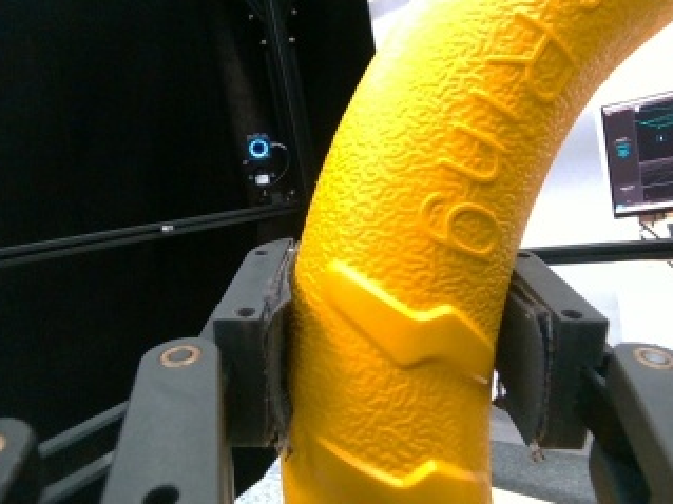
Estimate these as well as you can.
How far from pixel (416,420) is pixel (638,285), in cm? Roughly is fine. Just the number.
188

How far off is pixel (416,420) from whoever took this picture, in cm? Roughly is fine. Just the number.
7

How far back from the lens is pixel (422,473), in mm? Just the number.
72

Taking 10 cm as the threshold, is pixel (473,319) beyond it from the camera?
No.

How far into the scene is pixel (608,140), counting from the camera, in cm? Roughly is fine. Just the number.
140

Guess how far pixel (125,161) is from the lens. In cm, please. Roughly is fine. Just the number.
116

